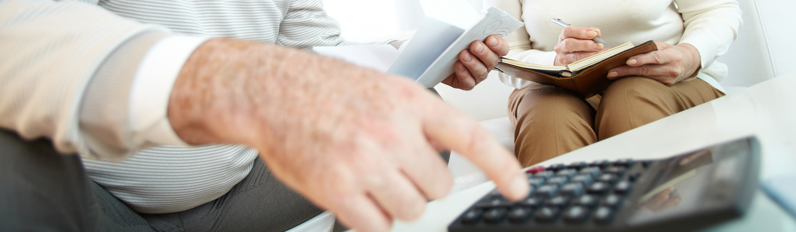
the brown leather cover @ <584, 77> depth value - 95.7 centimeters.
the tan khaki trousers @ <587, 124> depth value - 98.7 centimeters.
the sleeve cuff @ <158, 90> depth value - 41.4 centimeters.
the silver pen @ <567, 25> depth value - 114.6 centimeters.
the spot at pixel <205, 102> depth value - 40.2 centimeters.
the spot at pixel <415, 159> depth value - 37.9 centimeters.
